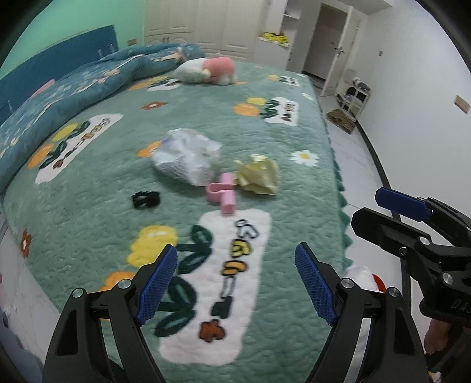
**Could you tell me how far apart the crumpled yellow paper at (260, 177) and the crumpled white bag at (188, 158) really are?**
118 mm.

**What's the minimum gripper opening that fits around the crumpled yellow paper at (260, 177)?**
77 mm.

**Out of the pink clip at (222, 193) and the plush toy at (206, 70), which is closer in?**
The pink clip.

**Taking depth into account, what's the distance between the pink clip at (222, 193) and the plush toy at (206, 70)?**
633 mm.

